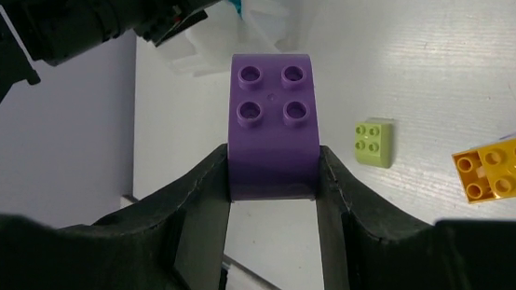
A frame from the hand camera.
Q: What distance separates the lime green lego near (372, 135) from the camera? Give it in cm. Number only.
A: 37.2
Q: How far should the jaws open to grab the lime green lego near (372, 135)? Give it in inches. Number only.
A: 1.5
